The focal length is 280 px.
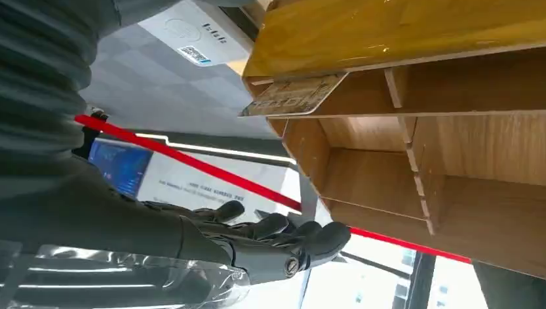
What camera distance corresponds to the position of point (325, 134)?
27.5 centimetres

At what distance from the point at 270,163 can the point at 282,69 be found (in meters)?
3.43

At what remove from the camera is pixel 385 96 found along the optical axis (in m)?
0.16

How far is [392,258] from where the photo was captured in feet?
11.07

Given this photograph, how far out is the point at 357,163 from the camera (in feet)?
0.86

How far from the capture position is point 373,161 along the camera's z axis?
0.25 metres

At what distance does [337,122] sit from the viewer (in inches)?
10.01

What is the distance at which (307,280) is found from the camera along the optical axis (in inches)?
153.91

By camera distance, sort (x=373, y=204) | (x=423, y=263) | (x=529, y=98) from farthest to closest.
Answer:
(x=423, y=263) > (x=373, y=204) > (x=529, y=98)

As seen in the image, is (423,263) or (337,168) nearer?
(337,168)

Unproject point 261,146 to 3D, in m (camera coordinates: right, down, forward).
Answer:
(-0.156, -0.105, 3.800)

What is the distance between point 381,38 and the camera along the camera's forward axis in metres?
0.14

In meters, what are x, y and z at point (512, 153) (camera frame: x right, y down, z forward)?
(0.162, 0.000, 0.188)

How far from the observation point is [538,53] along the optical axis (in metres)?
0.12

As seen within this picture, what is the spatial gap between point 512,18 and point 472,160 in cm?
13.4

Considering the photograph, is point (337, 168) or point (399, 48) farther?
point (337, 168)

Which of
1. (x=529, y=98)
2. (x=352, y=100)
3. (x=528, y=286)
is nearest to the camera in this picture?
(x=529, y=98)

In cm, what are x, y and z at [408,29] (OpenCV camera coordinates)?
(6.2, -5.7, 12.8)

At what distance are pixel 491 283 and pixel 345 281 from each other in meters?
3.28

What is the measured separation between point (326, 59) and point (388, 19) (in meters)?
0.04

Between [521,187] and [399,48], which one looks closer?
[399,48]

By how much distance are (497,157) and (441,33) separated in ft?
0.42

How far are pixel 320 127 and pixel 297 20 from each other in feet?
0.36
